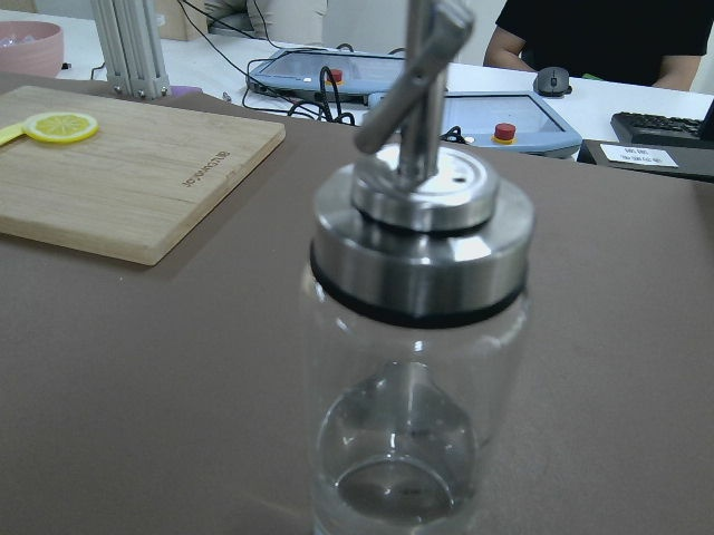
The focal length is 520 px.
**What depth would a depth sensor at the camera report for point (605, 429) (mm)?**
265 millimetres

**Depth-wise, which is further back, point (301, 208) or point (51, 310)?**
Point (301, 208)

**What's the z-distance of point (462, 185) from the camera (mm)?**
108 millimetres

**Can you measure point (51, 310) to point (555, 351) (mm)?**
309 millimetres

